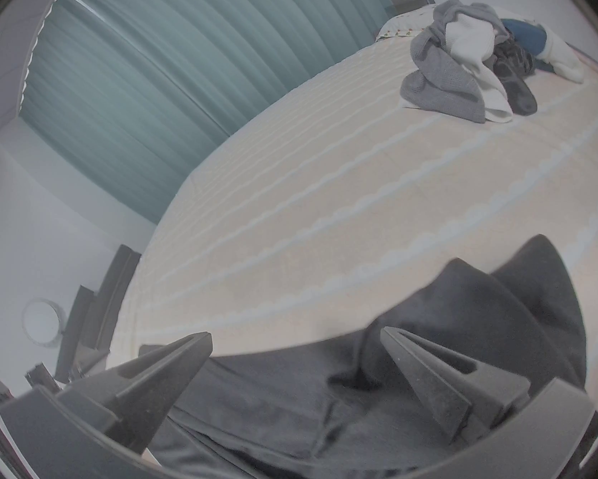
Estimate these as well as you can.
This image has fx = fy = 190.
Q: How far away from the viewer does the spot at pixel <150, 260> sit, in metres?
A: 0.624 m
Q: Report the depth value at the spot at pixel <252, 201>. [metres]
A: 0.346 m
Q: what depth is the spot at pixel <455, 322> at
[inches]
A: 3.4 in
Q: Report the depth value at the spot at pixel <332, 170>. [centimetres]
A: 25.8 cm
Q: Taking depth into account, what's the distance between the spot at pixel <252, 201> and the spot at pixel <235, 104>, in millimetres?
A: 1315 mm
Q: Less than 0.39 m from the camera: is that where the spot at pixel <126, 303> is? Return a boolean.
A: false
